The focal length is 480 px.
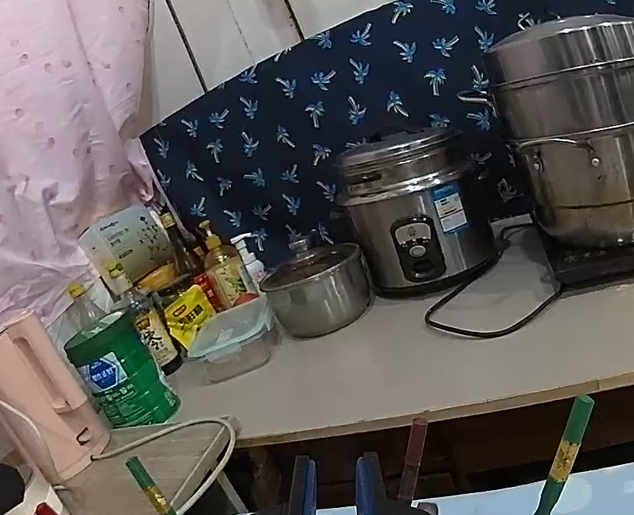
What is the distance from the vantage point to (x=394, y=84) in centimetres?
95.5

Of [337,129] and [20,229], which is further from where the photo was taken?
[337,129]

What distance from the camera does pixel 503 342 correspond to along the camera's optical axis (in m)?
0.57

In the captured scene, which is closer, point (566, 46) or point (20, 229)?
point (566, 46)

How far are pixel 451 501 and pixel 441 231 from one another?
45.3 cm

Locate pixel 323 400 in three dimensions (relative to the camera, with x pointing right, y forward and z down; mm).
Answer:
(8, 606, 183)

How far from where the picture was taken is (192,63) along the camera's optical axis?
3.856ft

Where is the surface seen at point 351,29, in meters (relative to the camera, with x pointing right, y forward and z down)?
(0.066, 0.938, -0.483)

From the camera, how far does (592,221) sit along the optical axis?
1.970ft

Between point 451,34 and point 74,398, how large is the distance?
92.2cm

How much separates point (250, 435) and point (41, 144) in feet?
2.50

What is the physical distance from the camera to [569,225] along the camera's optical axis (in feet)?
2.08

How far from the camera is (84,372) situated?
26.52 inches

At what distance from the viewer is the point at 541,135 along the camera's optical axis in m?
0.60

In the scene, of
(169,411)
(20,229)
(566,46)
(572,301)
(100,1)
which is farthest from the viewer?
(100,1)

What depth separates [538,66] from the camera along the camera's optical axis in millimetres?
560

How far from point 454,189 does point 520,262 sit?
0.598ft

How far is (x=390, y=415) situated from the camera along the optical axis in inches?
20.43

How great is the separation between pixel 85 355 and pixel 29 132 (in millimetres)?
538

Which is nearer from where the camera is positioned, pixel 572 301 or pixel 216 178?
pixel 572 301

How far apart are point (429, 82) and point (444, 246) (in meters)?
0.39

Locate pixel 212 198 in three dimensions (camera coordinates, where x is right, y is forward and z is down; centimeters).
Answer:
(-26.1, 120.2, -15.4)

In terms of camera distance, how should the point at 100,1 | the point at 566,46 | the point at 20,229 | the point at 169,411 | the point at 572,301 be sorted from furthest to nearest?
1. the point at 100,1
2. the point at 20,229
3. the point at 169,411
4. the point at 572,301
5. the point at 566,46
